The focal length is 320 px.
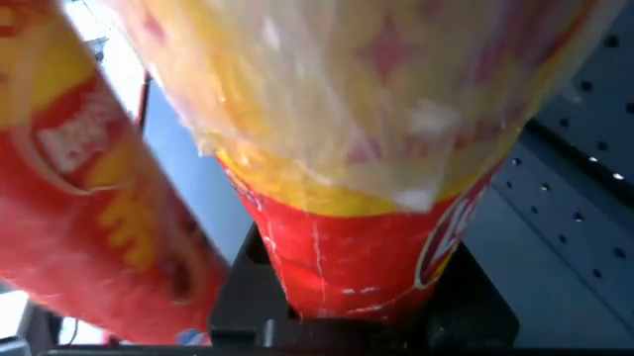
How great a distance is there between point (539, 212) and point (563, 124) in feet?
0.189

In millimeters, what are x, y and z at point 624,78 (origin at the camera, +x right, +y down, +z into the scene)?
(149, -48, 153)

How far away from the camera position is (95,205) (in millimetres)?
102

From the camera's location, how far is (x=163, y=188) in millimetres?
136

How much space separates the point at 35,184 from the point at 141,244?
44 mm

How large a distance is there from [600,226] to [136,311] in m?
0.238

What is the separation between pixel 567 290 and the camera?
0.625ft

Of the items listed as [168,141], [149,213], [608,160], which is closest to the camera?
[149,213]

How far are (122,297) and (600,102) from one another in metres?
0.242

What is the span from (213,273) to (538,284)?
19.2cm

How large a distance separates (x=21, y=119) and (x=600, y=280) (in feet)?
0.875

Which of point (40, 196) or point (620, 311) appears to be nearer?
point (40, 196)

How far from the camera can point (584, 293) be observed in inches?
7.41

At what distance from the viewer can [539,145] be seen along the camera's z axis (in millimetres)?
206

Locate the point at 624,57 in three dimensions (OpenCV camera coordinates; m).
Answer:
(0.146, -0.057, 0.150)

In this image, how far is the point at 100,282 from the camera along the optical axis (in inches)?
4.55

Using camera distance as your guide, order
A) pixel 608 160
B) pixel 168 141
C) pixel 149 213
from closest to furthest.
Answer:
pixel 149 213
pixel 608 160
pixel 168 141

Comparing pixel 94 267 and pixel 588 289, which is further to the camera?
pixel 588 289

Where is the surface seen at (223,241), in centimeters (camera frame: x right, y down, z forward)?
(-6.9, 4.9, 24.9)

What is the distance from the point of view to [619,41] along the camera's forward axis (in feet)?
0.493

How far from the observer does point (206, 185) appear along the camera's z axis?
0.952 feet

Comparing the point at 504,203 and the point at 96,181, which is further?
the point at 504,203

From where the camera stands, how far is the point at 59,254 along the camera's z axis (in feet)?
0.330
